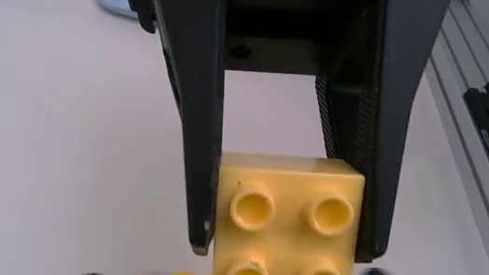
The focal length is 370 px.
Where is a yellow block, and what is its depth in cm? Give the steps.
Location: (289, 244)
Endpoints: (214, 238), (355, 249)
Size in pixels = sqrt((355 - 214)**2 + (249 - 238)**2) = 141 px
Real size ~ 3.2 cm
Distance from the camera = focal length * real size / size in pixels = 370 * 3.2 / 141 = 8.4 cm
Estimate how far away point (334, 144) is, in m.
0.112
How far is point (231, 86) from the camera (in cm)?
43.3
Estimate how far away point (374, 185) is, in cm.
7.8
